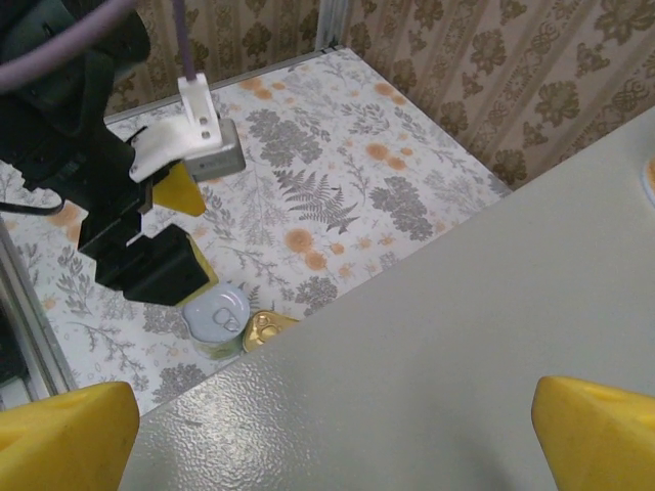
Operator: Any idea how far pixel (184, 409) is from pixel (594, 241)?
A. 19.9 centimetres
B. 32.7 centimetres
Robot: A. 19.9 centimetres
Operator: Looking at this photo, what's the depth of pixel (594, 241)?
A. 19.7 centimetres
B. 10.9 centimetres
C. 3.4 centimetres
D. 6.1 centimetres
Robot: A. 19.7 centimetres
Operator: Which is closest to the camera between pixel (184, 409) and pixel (605, 341)?
A. pixel (605, 341)
B. pixel (184, 409)
Robot: B. pixel (184, 409)
Operator: i need the depth for pixel (67, 300)
A. 49.1 centimetres
B. 8.6 centimetres
C. 27.5 centimetres
D. 15.4 centimetres
Robot: A. 49.1 centimetres
